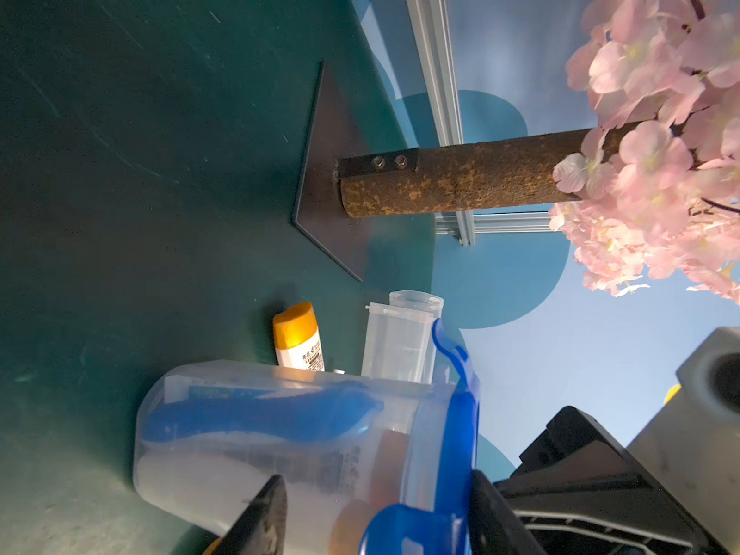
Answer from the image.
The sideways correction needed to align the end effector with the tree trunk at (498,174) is 0.09m to the right.
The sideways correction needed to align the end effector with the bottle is 0.06m to the left.
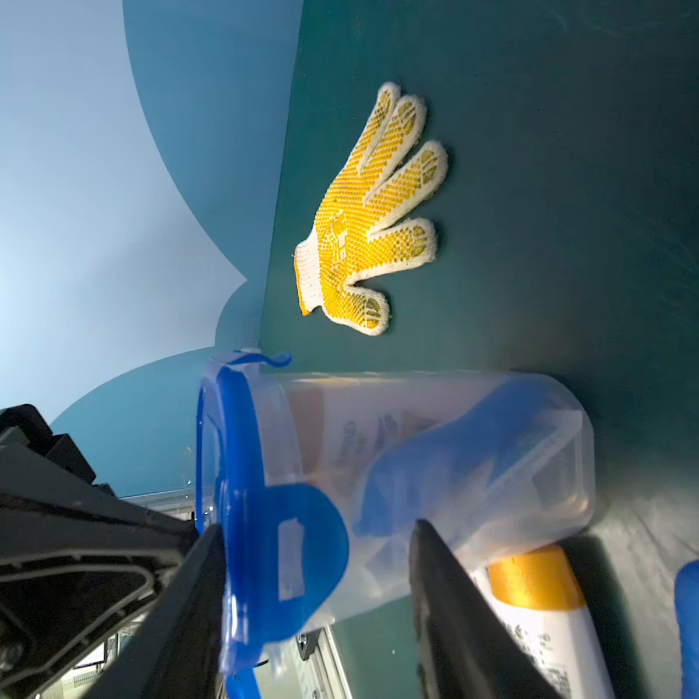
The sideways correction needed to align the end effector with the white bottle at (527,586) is 0.09m to the right.
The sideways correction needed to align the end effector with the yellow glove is 0.04m to the right.
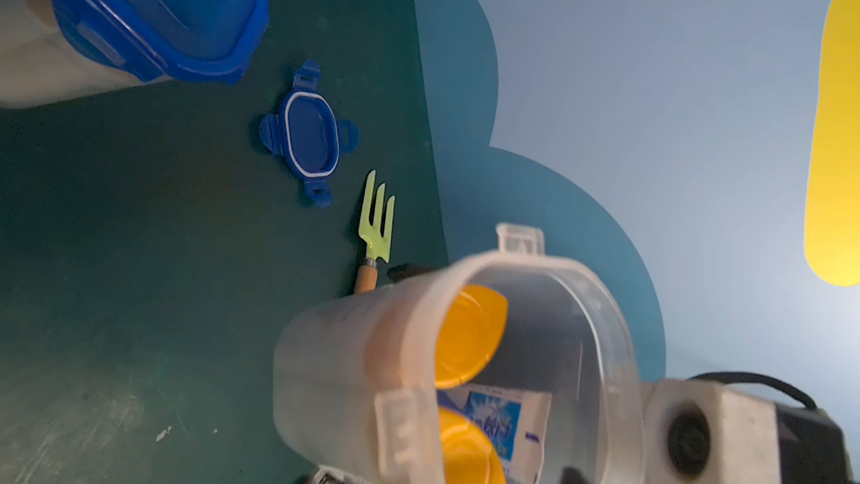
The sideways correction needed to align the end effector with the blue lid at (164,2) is 0.10m to the left.
